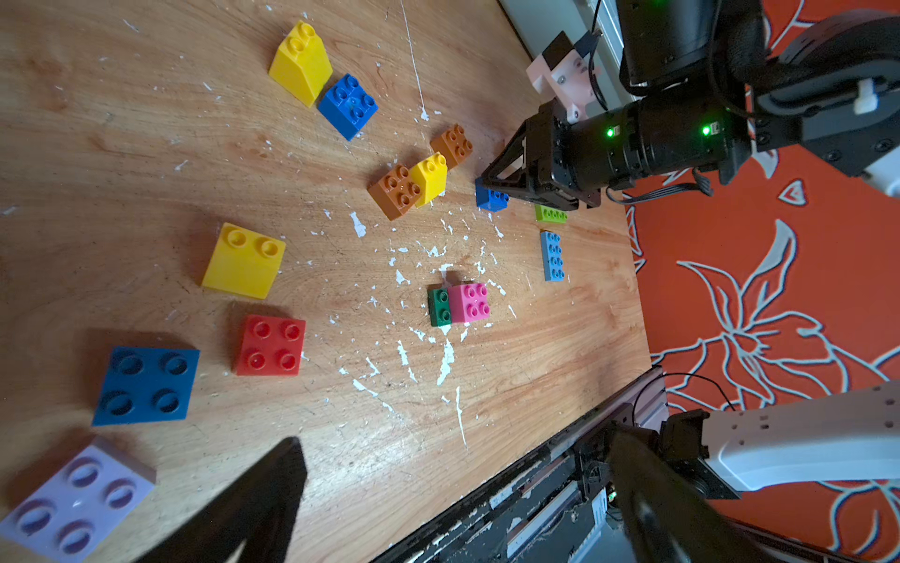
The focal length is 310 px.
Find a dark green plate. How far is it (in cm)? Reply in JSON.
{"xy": [440, 308], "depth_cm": 28.5}
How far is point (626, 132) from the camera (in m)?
0.239
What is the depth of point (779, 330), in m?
0.560
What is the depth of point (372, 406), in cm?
23.9
